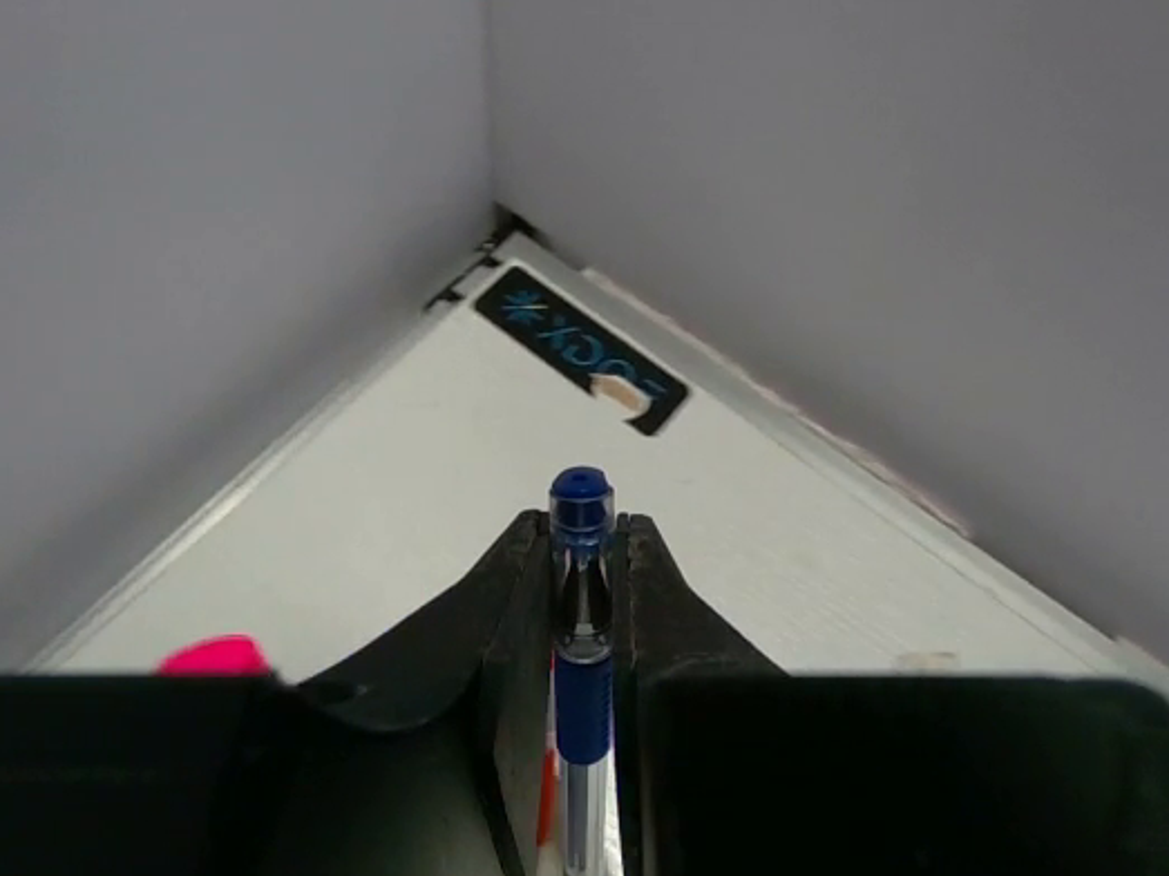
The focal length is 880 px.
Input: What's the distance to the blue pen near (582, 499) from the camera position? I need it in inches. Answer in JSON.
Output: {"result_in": 5.2}
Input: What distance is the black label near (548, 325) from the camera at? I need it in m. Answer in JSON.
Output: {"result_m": 0.428}
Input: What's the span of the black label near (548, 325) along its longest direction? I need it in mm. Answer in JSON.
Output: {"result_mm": 111}
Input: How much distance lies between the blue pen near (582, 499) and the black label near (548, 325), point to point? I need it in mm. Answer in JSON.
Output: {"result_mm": 303}
